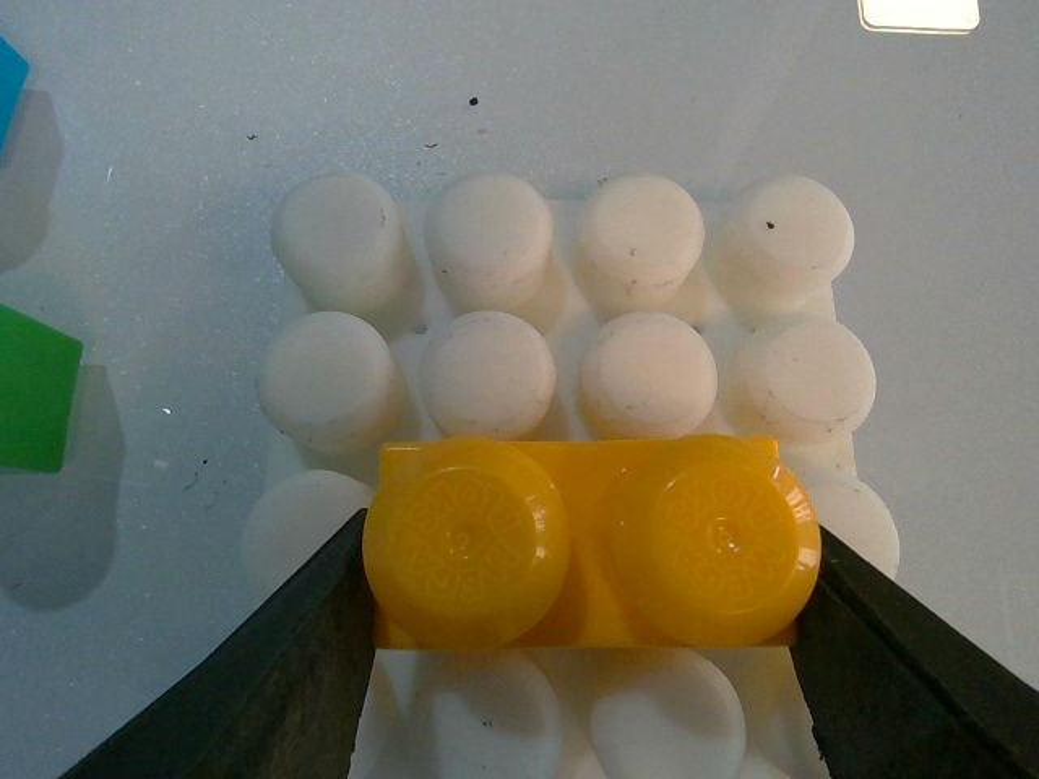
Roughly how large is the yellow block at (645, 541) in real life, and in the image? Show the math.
Real span ≈ 5.6 cm
Edges: (364, 545), (818, 539)
Span in pixels = √((818 - 364)² + (545 - 539)²) = 454 px
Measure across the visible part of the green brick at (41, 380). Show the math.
Real span ≈ 3.0 cm
Edges: (41, 323), (41, 469)
Span in pixels = 469 - 323 = 146 px
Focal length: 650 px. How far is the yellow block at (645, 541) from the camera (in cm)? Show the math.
Depth = focal length × real span / span in pixels = 650 × 5.6 / 454 = 8.0 cm
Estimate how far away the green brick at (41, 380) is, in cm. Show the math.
Depth = focal length × real span / span in pixels = 650 × 3.0 / 146 = 13.4 cm
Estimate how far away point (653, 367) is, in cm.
11.8
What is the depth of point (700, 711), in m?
0.106
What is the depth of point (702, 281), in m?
0.136
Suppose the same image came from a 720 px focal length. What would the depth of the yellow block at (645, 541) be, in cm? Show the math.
Depth = focal length × real span / span in pixels = 720 × 5.6 / 454 = 8.9 cm
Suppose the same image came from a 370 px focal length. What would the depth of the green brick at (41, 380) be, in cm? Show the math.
Depth = focal length × real span / span in pixels = 370 × 3.0 / 146 = 7.6 cm
